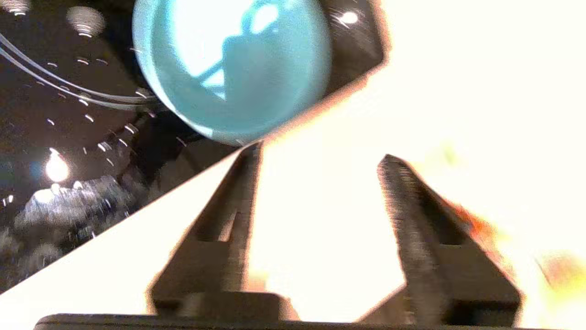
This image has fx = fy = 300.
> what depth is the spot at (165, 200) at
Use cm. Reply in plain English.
Roughly 27.1 cm from the viewpoint.
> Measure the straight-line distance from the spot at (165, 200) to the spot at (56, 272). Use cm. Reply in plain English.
Around 10.4 cm.
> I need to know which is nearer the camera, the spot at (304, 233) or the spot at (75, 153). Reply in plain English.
Looks like the spot at (75, 153).
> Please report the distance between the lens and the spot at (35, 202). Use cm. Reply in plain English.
Around 23.9 cm.
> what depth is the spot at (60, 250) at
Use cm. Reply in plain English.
That's 24.6 cm.
